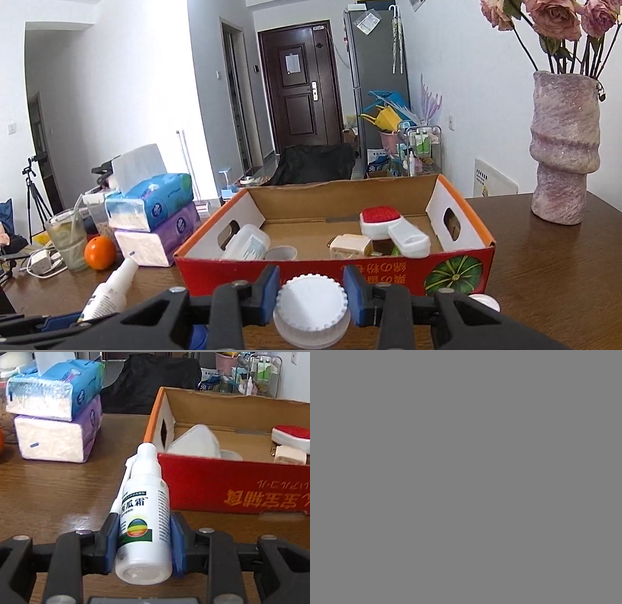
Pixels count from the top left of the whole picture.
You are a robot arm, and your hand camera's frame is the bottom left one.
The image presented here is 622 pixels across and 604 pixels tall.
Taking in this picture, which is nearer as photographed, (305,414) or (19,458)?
(19,458)

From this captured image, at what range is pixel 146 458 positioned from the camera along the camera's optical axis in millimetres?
183

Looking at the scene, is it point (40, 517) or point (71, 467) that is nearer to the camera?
point (40, 517)

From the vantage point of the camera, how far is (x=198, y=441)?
1.063 feet

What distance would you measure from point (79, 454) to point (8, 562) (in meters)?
0.318

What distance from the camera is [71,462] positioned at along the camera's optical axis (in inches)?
15.46

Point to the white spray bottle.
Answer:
(145, 519)

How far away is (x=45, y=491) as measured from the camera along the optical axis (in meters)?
0.333

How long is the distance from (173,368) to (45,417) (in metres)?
1.367

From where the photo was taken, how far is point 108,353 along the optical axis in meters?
4.425

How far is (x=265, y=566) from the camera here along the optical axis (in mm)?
86

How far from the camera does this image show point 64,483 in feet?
1.149

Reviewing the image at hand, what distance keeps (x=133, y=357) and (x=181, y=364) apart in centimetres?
31.0

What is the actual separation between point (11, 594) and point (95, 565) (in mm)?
41

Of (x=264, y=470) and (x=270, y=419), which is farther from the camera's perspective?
(x=270, y=419)

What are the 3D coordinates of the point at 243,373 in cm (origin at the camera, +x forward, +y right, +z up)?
(201.7, 68.0, 78.4)

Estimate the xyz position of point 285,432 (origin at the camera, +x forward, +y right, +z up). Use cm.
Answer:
(40.9, 20.3, 6.6)

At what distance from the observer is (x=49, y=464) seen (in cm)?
38.5
